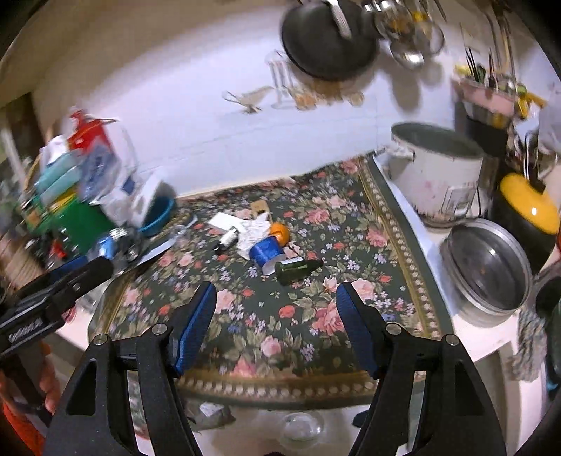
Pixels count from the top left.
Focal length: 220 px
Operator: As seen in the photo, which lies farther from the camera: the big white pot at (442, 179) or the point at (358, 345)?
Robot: The big white pot at (442, 179)
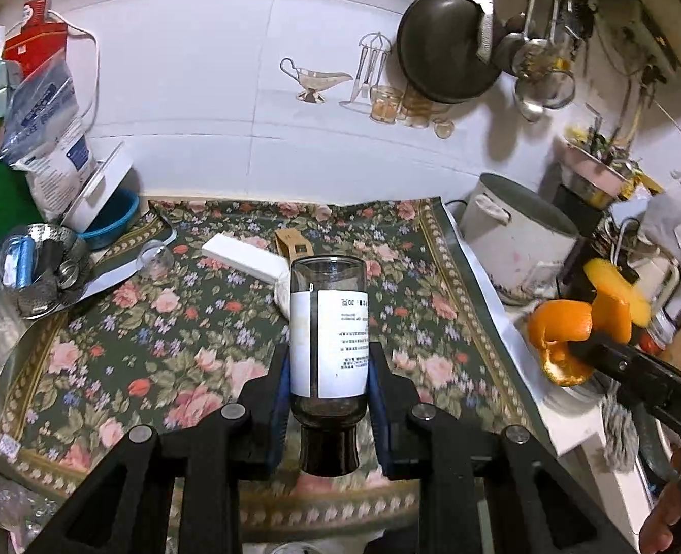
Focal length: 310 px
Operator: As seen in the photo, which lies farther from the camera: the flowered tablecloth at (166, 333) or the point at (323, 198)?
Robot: The point at (323, 198)
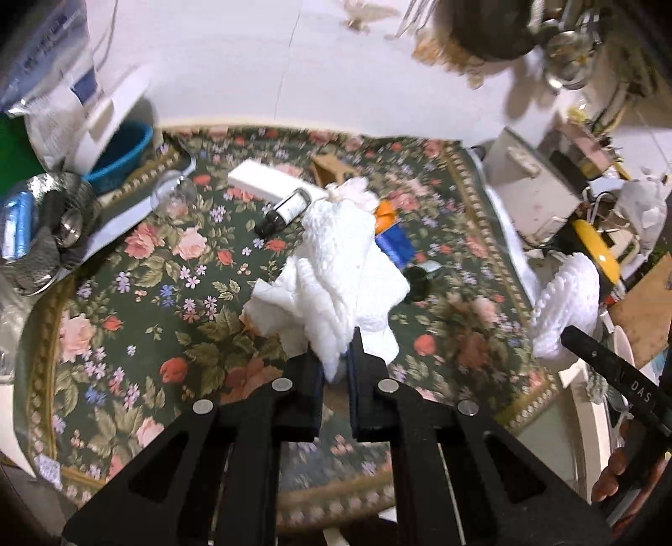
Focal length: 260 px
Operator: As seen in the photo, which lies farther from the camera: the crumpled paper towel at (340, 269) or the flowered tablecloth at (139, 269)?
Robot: The flowered tablecloth
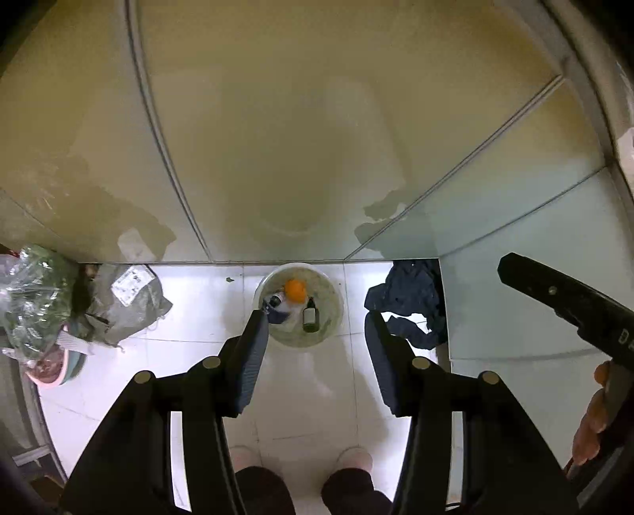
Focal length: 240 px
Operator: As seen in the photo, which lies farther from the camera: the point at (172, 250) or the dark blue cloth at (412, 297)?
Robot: The dark blue cloth at (412, 297)
